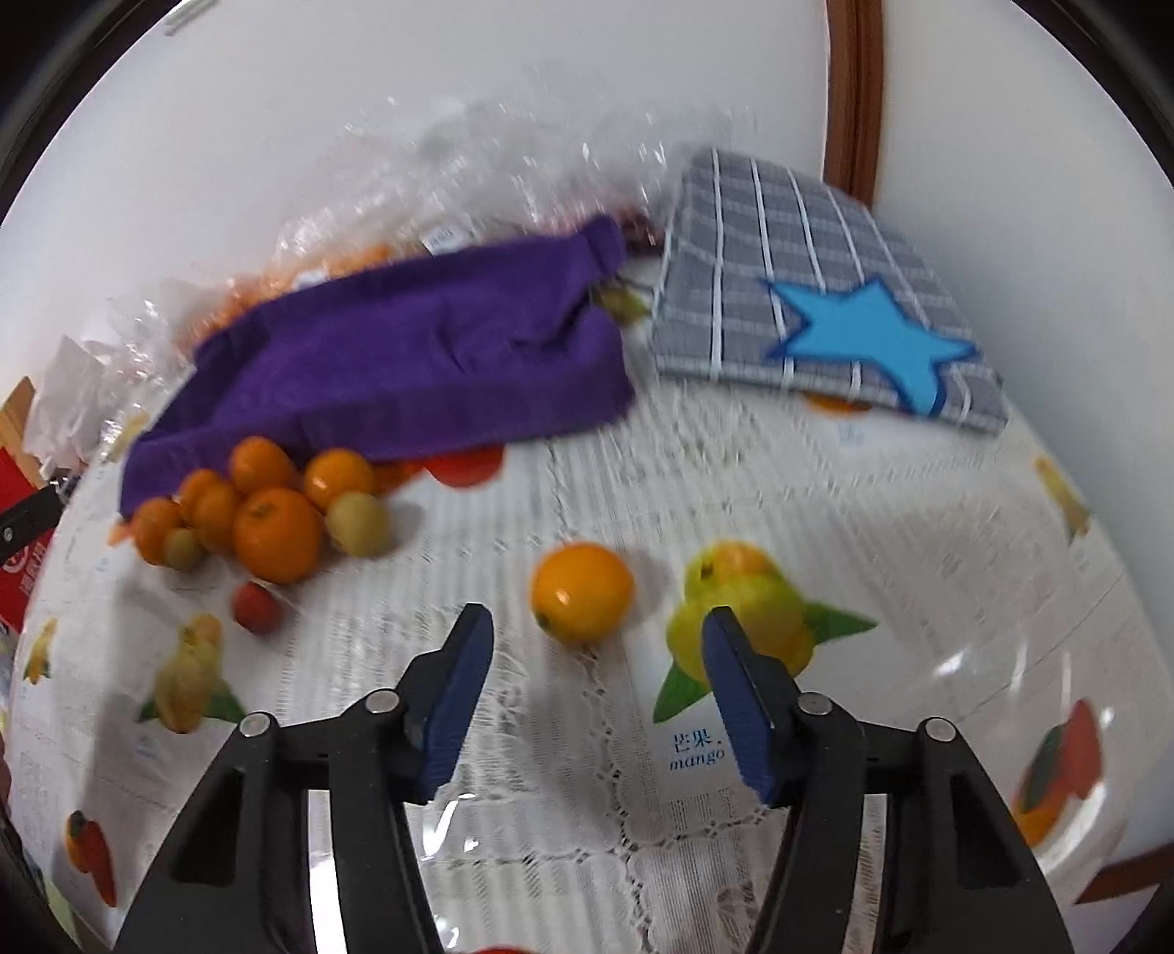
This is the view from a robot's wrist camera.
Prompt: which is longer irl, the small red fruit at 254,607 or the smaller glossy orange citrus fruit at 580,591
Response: The smaller glossy orange citrus fruit.

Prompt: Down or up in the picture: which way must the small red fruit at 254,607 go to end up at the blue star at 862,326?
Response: Up.

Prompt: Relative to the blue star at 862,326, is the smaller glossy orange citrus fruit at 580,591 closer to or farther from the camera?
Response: Closer.

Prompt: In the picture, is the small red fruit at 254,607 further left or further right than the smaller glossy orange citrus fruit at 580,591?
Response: Left.

